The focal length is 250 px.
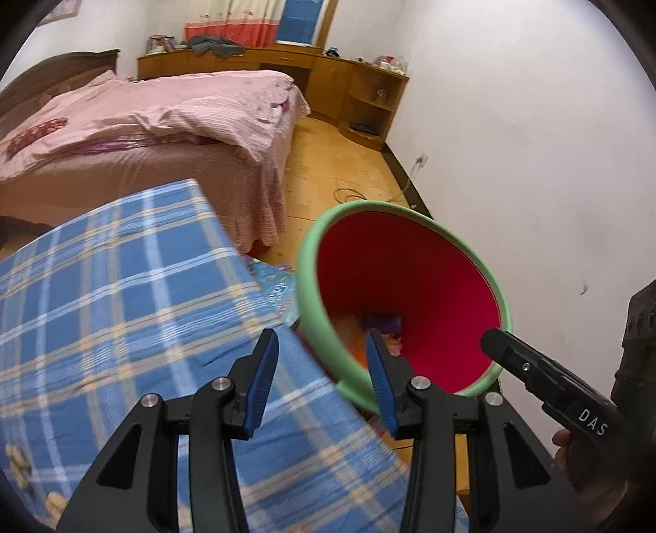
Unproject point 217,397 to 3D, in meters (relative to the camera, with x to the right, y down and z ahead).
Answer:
(-0.034, 0.040, 0.068)

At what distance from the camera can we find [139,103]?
2.437ft

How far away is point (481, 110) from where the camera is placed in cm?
85.7

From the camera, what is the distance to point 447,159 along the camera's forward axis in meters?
1.167

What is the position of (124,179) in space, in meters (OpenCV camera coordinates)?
(-0.642, -0.293, 0.577)

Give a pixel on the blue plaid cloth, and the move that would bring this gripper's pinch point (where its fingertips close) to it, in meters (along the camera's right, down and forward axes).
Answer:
(123, 308), offset (-0.174, -0.003, 0.035)

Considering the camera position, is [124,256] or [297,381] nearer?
[297,381]

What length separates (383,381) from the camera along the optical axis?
0.279 feet

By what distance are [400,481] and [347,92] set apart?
2771 mm

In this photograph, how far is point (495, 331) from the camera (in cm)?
12.9

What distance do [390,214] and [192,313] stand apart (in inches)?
9.83

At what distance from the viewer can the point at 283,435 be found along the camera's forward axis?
140 mm

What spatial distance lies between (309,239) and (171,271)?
13.4 cm

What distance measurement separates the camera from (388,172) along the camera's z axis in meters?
1.876

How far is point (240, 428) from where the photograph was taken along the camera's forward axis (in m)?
0.063

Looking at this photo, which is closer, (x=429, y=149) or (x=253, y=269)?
(x=253, y=269)

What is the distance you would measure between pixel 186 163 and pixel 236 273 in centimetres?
57.6

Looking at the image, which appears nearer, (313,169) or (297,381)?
(297,381)
